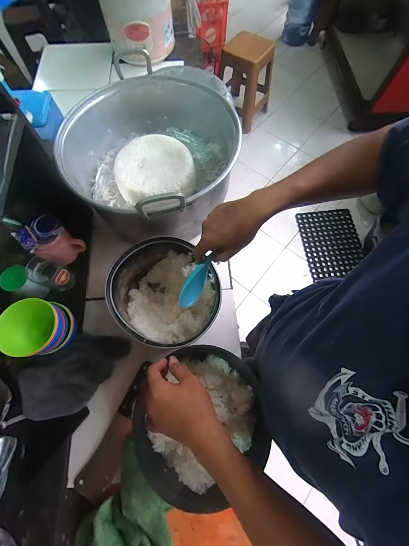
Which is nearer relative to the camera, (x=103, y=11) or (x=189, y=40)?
(x=103, y=11)

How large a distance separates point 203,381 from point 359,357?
1.026 feet

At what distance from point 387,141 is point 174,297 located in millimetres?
482

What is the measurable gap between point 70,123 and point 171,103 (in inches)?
10.96

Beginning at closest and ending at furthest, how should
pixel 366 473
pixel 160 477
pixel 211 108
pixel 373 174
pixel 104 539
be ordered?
pixel 366 473, pixel 373 174, pixel 160 477, pixel 104 539, pixel 211 108

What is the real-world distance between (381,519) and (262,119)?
2622mm

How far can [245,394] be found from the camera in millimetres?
452

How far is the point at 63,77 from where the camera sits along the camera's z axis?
1024mm

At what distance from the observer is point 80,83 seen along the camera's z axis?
3.380 ft

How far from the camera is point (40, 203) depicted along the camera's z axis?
62.0 centimetres

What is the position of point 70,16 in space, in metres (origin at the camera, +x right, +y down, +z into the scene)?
(-0.631, -1.204, 1.089)

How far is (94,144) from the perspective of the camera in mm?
655

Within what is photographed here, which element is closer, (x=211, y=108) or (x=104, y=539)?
(x=104, y=539)

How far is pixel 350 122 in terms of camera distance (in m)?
2.10

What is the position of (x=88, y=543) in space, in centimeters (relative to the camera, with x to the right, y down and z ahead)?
(-22.2, 51.4, 44.1)

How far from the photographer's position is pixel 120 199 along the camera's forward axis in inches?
25.17

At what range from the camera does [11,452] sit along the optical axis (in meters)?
0.48

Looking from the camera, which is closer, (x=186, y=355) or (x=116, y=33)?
(x=186, y=355)

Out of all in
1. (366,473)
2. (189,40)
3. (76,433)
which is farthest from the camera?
(189,40)

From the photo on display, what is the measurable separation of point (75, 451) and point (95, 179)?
686 millimetres

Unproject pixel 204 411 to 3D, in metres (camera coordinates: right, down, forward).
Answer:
(0.000, 0.177, 0.298)

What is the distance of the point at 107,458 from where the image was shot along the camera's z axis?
20.13 inches

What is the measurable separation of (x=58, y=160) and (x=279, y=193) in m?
0.47
